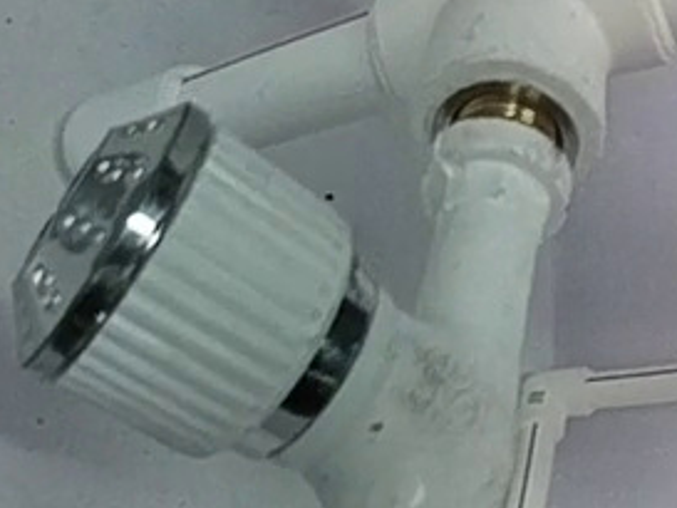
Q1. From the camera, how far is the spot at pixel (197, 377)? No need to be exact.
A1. about 9 centimeters

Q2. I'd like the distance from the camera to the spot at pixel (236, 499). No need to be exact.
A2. about 30 centimeters

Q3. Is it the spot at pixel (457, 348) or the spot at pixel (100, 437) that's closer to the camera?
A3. the spot at pixel (457, 348)

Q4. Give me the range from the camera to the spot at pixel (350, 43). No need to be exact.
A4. about 20 centimeters

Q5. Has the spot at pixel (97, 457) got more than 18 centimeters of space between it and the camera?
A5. yes

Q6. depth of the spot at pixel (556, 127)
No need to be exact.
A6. about 15 centimeters

